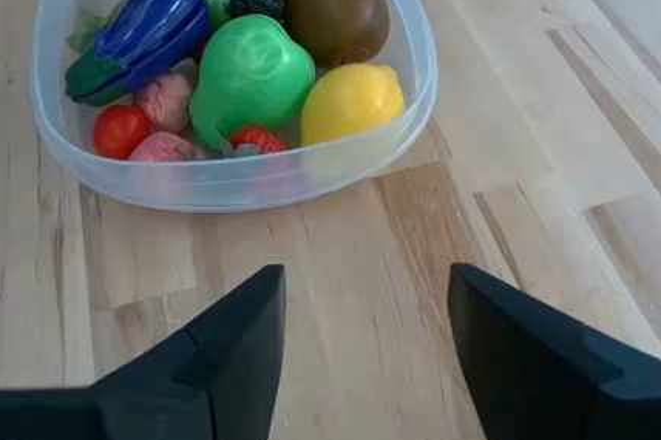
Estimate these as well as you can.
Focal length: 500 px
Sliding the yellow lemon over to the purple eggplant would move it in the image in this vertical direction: up.
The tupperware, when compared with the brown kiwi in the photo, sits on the left.
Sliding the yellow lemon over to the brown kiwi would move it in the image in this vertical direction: up.
